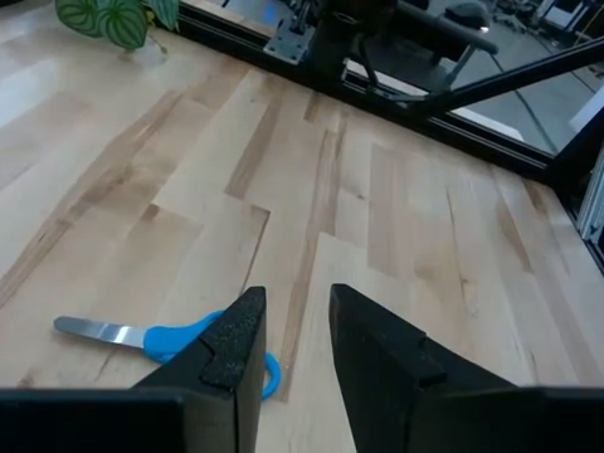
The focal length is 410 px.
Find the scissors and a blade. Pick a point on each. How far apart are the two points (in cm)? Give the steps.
Scissors: pixel (161, 340), depth ≈ 22.3 cm
Blade: pixel (116, 334), depth ≈ 22.2 cm
Difference in the image plane ≈ 2.5 cm
Depth difference = 22.3 - 22.2 = 0.1 cm
Distance = √(difference in the image plane² + depth difference²) = √(2.5² + 0.1²) = 2.5 cm
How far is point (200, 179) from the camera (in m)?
0.342
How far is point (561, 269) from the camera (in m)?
0.414
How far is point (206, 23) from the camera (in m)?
0.559
